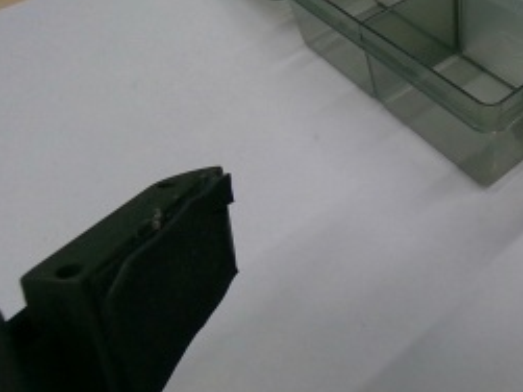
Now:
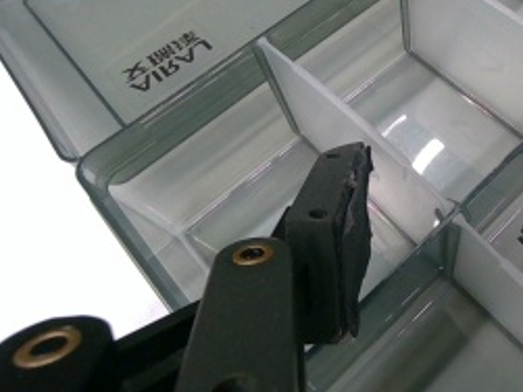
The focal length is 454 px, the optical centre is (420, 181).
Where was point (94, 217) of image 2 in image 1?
[255, 39]
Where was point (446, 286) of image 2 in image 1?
[460, 60]
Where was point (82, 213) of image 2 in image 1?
[248, 38]
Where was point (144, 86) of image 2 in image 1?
out of view
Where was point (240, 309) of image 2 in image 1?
on the gripper
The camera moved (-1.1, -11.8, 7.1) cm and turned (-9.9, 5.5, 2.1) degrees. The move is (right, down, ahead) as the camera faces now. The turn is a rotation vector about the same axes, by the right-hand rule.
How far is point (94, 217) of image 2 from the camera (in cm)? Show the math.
Same point in image 1: (255, 39)
Lens distortion: small
Corrected for the turn = (255, 39) rotated by (9.9, -5.5, -2.1) degrees = (182, -54)
Shift in y = -54 - 217 = -271 px
Pixels from centre = -54 - 181 = -235 px
Depth = (focal length * move down - pixels from centre * move ahead) / shift = (454 * (-11.8) - (-235) * 7.1) / (-271) = (-5357.2 - (-1668.5)) / (-271) = -3688.7 / (-271) = 13.6 cm
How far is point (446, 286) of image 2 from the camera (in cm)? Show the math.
Same point in image 1: (460, 60)
Lens distortion: small
Corrected for the turn = (460, 60) rotated by (9.9, -5.5, -2.1) degrees = (411, -29)
Shift in y = -29 - 286 = -315 px
Pixels from centre = -29 - 181 = -210 px
Depth = (focal length * move down - pixels from centre * move ahead) / shift = (454 * (-11.8) - (-210) * 7.1) / (-315) = (-5357.2 - (-1491)) / (-315) = -3866.2 / (-315) = 12.3 cm
